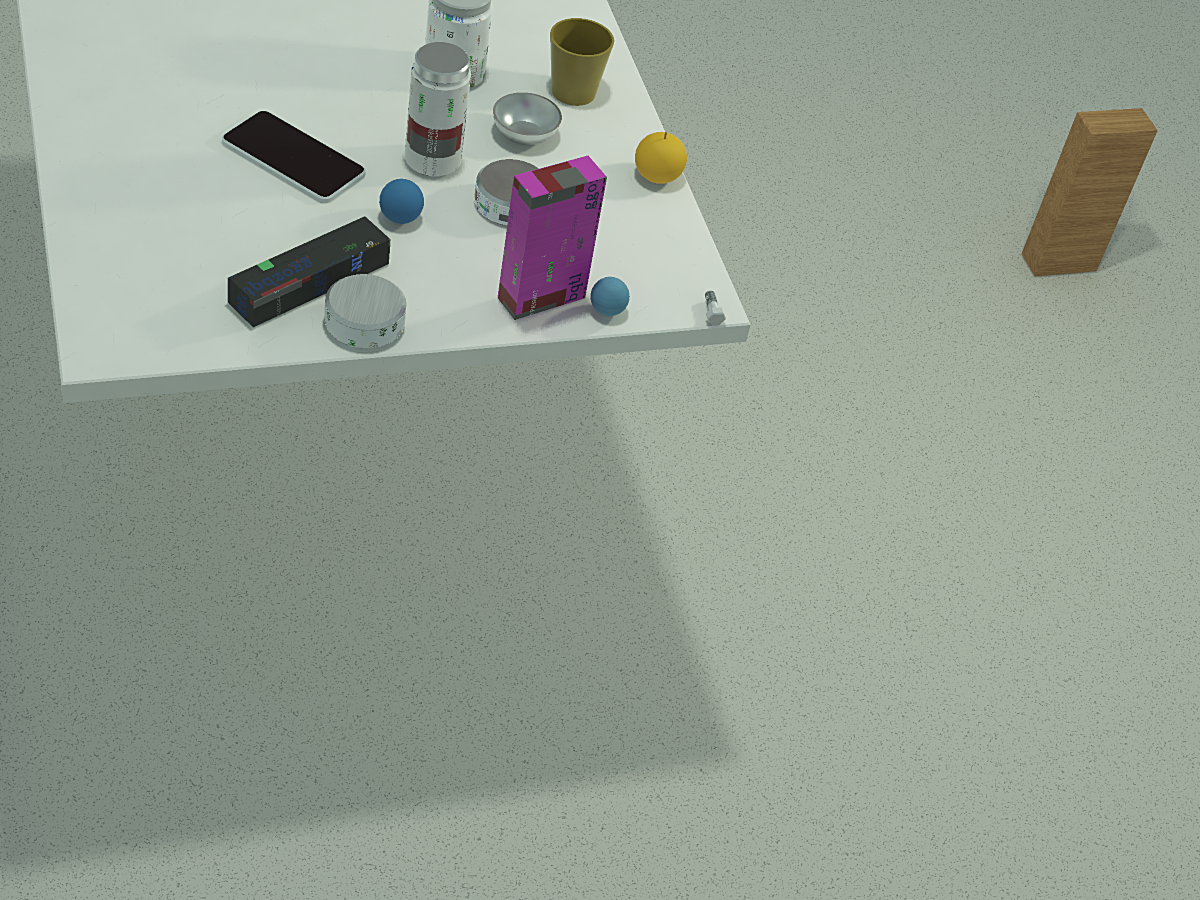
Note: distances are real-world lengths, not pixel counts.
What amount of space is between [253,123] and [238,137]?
1.24 inches

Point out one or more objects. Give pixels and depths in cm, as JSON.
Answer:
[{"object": "can", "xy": [365, 311], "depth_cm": 202.8}, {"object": "bowl", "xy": [526, 117], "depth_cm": 233.4}]

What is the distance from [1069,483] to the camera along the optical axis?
310.0 centimetres

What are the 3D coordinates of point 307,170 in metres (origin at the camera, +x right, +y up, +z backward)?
(-0.332, 0.317, -2.209)

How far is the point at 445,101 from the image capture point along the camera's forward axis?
7.090ft

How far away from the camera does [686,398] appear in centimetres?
311.0

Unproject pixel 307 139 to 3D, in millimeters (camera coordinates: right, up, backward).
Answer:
(-338, 358, -2247)

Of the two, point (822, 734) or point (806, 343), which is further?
point (806, 343)

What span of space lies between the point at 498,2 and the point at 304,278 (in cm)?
62.7

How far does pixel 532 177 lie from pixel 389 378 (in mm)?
1097

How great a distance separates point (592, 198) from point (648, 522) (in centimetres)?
97.0

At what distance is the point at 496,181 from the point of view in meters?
2.200

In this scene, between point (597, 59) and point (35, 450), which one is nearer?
point (597, 59)

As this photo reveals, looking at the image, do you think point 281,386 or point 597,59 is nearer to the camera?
point 597,59

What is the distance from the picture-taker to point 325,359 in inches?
79.60

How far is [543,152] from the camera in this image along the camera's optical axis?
2.303 m

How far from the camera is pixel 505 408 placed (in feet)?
9.974

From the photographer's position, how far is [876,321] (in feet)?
10.825
